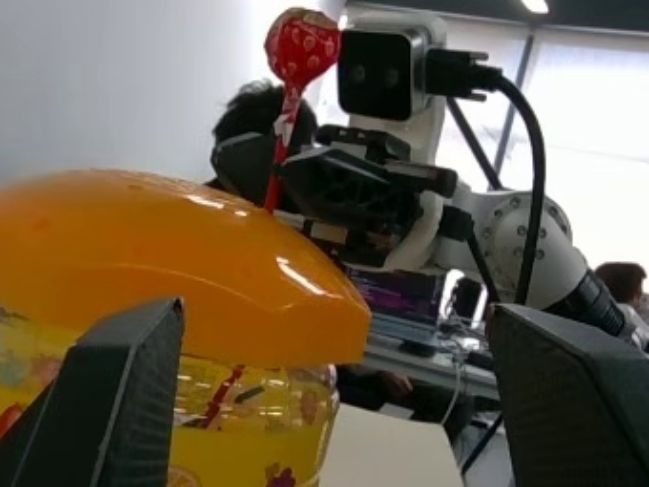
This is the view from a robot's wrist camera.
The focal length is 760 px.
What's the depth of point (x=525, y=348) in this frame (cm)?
Its depth is about 9.3 cm.
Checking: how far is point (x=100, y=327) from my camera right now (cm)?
Roughly 8.5 cm.
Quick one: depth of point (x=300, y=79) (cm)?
27.3 cm from the camera.
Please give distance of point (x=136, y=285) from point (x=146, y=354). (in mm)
They're about 109 mm apart.
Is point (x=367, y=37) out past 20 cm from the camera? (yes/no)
yes
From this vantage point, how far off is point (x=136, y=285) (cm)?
Roughly 18.6 cm.
